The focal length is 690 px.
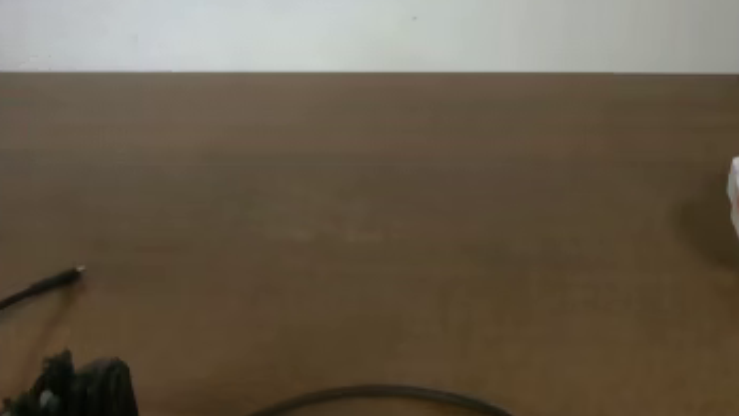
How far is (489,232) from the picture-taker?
415mm

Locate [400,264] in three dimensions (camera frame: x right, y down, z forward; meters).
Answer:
(0.019, 0.031, 0.399)

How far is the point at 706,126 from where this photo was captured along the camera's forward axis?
1.613 ft

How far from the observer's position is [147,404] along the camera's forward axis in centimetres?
33.7

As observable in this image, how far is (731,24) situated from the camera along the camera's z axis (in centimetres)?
54.4

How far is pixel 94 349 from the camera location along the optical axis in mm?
372

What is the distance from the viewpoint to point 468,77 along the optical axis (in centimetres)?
60.7

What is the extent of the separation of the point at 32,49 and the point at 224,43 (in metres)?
0.190

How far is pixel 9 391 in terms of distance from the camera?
356mm

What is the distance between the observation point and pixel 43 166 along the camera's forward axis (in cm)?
54.2

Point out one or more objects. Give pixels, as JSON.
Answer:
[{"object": "cable", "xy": [389, 391]}]

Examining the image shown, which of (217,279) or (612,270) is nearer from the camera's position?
(612,270)

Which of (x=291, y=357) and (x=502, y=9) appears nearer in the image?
(x=291, y=357)

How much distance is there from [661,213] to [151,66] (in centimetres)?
49.2

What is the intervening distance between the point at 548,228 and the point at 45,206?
0.333m

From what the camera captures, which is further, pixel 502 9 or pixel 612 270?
pixel 502 9

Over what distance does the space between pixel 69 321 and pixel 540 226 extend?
264 mm

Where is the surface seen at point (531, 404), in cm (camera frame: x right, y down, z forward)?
(7.3, 8.7, 30.5)
